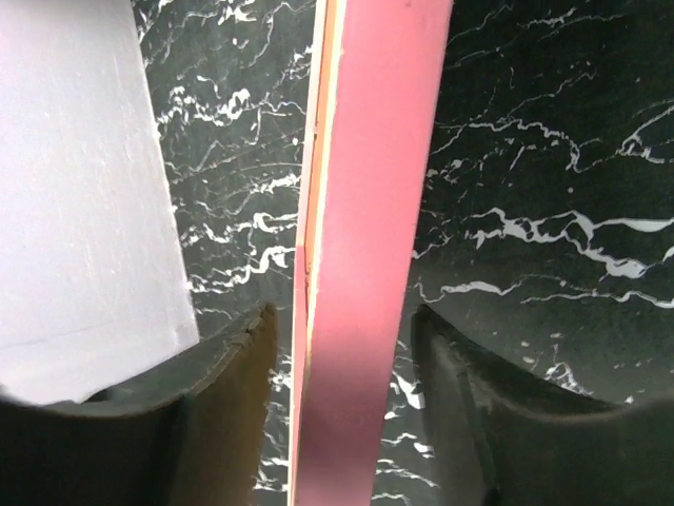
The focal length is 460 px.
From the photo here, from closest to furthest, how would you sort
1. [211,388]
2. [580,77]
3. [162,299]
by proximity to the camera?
[211,388], [580,77], [162,299]

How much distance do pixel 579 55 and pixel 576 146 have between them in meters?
0.053

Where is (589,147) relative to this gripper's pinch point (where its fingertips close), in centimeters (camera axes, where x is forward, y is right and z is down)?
(12.4, 15.3, -8.4)

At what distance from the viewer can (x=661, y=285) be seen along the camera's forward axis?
0.851 ft

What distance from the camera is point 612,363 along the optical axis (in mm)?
283

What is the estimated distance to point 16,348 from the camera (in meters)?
0.486

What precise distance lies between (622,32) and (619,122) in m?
0.050

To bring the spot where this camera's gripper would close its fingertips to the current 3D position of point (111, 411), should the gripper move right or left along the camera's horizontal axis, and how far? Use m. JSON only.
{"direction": "left", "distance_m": 0.032}

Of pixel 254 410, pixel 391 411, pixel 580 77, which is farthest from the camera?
pixel 391 411

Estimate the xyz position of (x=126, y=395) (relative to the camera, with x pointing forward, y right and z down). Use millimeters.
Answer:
(76, -35, 24)

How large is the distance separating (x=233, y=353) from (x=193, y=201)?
0.516 m

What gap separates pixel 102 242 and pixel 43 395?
0.596 ft

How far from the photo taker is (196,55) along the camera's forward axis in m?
0.526

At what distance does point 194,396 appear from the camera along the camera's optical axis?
0.241 ft

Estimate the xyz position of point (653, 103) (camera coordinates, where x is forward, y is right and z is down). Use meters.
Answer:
(0.248, 0.178, -0.084)

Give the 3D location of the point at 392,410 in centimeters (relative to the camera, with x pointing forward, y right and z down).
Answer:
(41.4, 5.1, 14.4)

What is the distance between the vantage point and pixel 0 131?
1.636ft

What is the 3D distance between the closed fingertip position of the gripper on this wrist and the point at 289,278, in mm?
334

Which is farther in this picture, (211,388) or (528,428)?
(211,388)

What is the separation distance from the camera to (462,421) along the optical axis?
80mm

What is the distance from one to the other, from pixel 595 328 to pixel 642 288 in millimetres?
39

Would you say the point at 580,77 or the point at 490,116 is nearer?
the point at 580,77

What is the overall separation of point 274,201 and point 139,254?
0.227m

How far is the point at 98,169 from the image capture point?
565 millimetres

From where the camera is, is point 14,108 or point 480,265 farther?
point 14,108

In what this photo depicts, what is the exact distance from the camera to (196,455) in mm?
71

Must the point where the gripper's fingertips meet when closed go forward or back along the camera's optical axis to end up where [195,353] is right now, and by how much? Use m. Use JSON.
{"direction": "back", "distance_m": 0.050}
